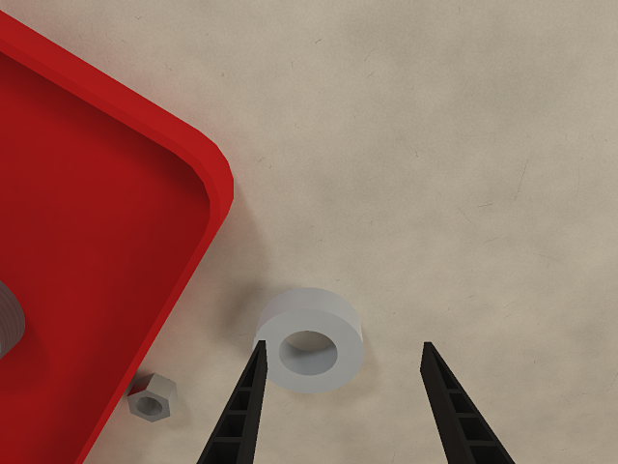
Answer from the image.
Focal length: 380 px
Say whether the spot at pixel x=270, y=162 is located less than 0.09 m from the camera that shot this. Yes or no? No
Say whether the nut located at x=154, y=390 is located less than 0.16 m from the camera that shot this. Yes or no? No
Say whether the spot at pixel x=52, y=157 is located less than 0.3 m from the camera that shot this. Yes or no? Yes
Say whether the spot at pixel x=524, y=93 is located less than 0.2 m from the camera that shot this. Yes or no? Yes
